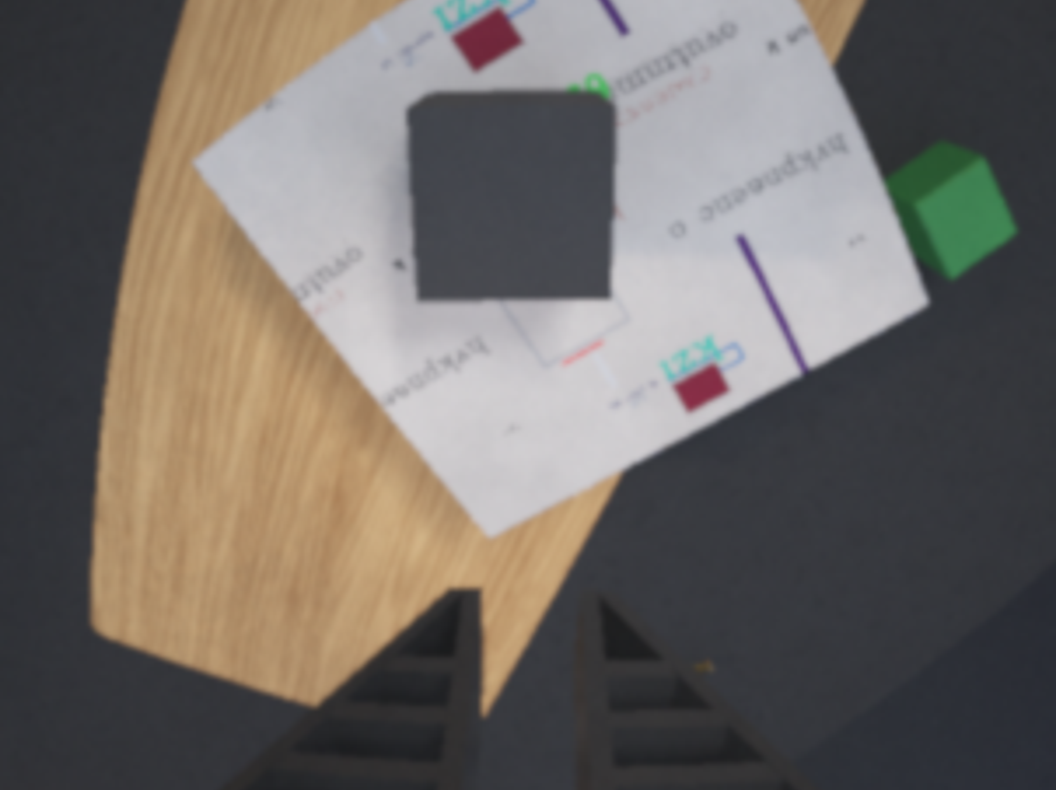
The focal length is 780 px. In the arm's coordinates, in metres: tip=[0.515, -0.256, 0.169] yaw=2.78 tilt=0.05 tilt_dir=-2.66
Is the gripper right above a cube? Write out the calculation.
Cube: at (512, 194)
Going straight down, the gripper lands at: (520, 265)
Offset right in the image ≈ -0.002 m
Offset up in the image ≈ 0.029 m
Image right, in the arm's axes = (cos(yaw), sin(yaw)) = (cos(2.78), sin(2.78)) = (-0.935, 0.354)
Image up, in the arm's axes = (-sin(yaw), cos(yaw)) = (-0.354, -0.935)
Move = offset right * image right + offset up * image up = -0.002 * (-0.935, 0.354) + 0.029 * (-0.354, -0.935) = (-0.008, -0.028) m
Goal = tip + move = (0.515, -0.256) + (-0.008, -0.028) = (0.507, -0.284) m
Distance to move = sqrt((-0.008)^2 + (-0.028)^2) = 0.029 m
Lined up (within 0.02 m)? 0.029 >= 0.02, so no
